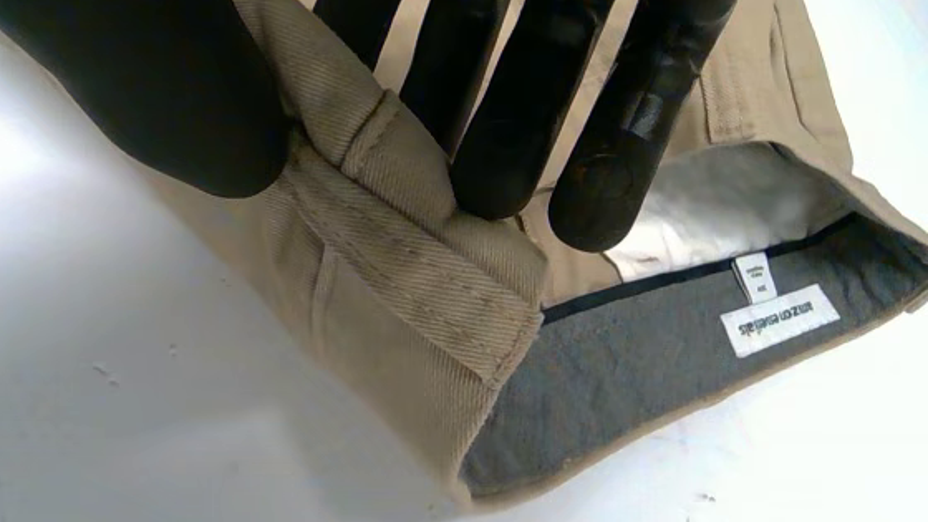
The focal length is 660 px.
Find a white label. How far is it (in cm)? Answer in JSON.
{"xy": [781, 323], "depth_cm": 25.0}
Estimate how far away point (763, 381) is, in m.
0.253
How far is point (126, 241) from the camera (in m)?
0.173
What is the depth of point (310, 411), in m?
0.175
